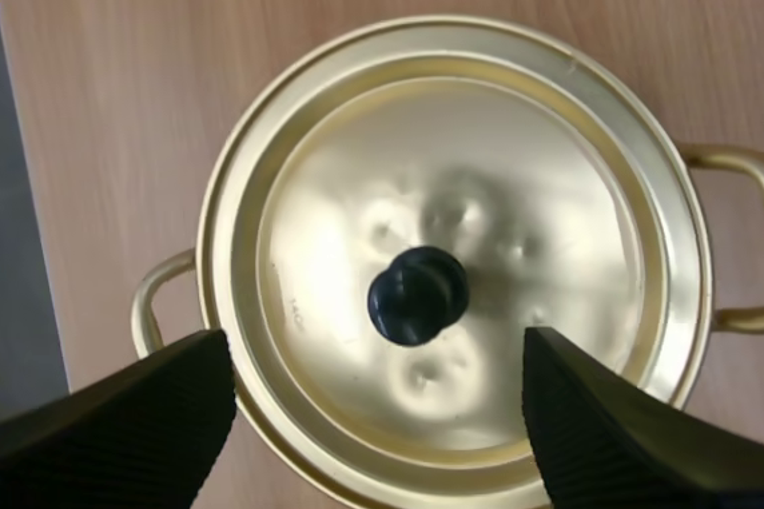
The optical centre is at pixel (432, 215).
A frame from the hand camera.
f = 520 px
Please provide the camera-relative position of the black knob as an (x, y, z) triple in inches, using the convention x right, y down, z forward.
(-0.2, 0.9, 5.6)

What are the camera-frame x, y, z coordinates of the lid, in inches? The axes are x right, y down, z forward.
(0.5, -0.9, 6.7)

